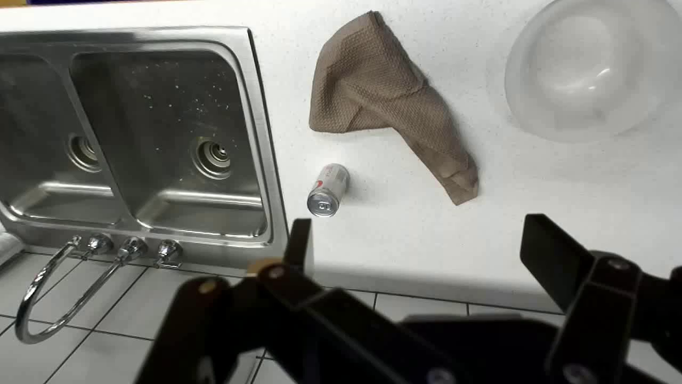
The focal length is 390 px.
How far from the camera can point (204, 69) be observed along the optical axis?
80.0 cm

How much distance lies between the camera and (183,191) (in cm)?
100.2

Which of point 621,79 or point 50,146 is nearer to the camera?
point 621,79

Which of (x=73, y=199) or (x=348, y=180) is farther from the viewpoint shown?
(x=73, y=199)

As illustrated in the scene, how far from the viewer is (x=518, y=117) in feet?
1.848

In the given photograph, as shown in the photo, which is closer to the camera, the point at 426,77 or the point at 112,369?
the point at 426,77

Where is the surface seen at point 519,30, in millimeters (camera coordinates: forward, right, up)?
(556, 250, 230)

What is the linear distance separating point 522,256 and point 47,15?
0.900m

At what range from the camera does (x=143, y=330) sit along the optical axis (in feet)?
2.818

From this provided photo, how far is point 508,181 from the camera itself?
0.684 m

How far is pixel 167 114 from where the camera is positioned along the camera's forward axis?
2.916ft

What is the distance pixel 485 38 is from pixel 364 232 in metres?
0.430

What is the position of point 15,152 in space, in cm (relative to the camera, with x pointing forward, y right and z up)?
(105.7, -88.7, 10.7)

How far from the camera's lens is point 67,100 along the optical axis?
946mm

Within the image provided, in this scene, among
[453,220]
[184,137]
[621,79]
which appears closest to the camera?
[621,79]

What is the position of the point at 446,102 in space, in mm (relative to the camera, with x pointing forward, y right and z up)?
(631, 165, 146)

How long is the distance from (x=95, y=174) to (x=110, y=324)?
16.94 inches

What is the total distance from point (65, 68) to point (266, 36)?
0.446 metres

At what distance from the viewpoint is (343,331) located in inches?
3.30

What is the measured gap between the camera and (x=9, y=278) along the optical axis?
3.408 ft

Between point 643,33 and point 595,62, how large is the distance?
60 millimetres

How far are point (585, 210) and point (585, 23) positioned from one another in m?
0.314

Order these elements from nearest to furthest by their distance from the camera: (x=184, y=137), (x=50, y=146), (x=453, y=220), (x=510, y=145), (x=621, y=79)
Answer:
(x=621, y=79), (x=510, y=145), (x=453, y=220), (x=184, y=137), (x=50, y=146)
